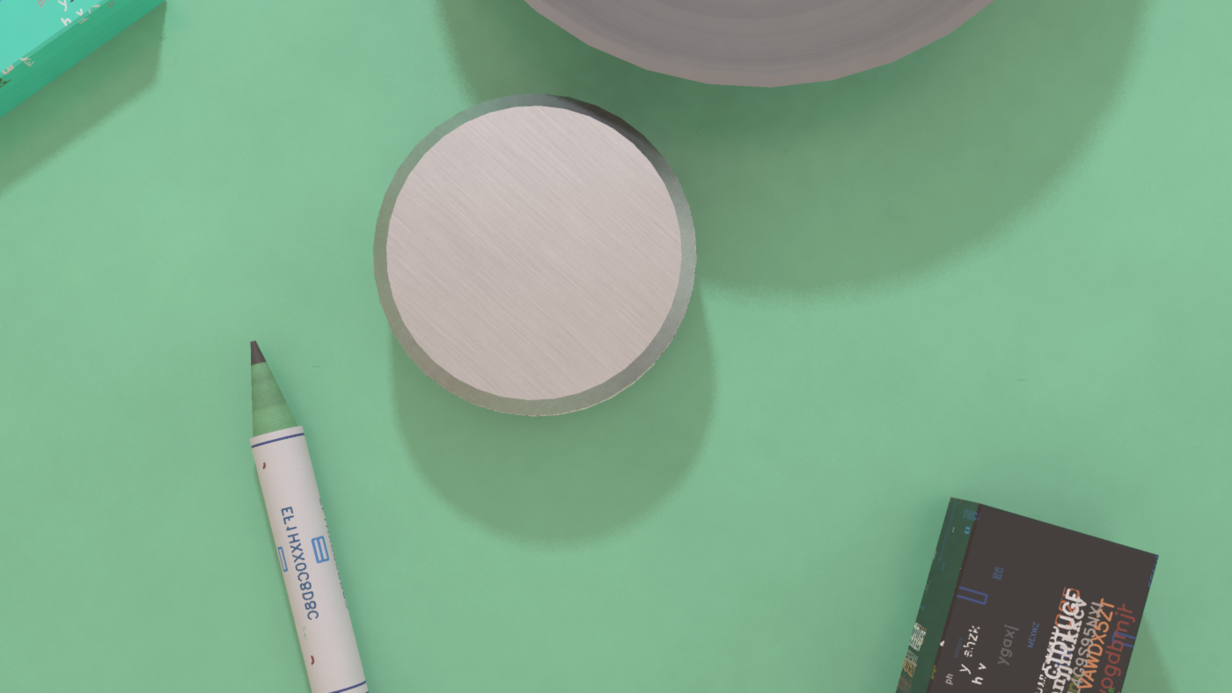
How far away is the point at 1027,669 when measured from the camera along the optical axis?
1.486 ft

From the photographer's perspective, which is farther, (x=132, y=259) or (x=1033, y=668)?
(x=132, y=259)

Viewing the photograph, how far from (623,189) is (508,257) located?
35 mm

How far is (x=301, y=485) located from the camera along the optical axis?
482 mm

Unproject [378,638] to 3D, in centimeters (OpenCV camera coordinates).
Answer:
(-6.6, 8.1, 49.3)

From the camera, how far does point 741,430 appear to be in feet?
1.63

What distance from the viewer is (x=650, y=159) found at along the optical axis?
1.524 ft

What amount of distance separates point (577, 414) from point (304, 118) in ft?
0.37

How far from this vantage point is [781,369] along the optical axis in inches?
19.56

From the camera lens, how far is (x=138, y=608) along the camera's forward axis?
0.49 meters

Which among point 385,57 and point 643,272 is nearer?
point 643,272

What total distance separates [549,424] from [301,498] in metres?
0.07

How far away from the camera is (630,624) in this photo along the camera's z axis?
49.4 cm

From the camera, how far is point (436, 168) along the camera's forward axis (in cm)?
46.4

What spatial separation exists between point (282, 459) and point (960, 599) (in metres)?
0.18

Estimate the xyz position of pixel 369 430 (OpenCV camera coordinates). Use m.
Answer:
(-0.069, 0.023, 0.496)
